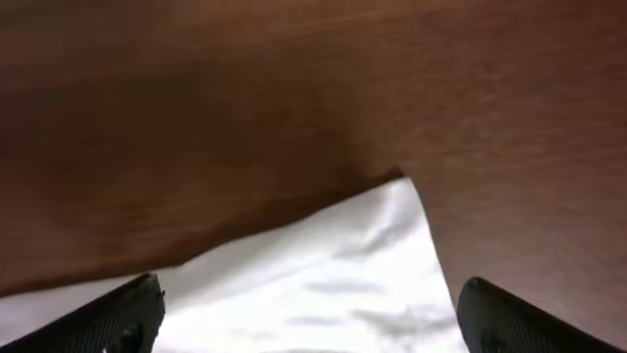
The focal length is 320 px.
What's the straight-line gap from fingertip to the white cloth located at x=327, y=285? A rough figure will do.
57 mm

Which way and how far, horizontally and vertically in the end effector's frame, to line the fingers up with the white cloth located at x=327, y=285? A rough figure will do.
right by 8 mm, down by 38 mm

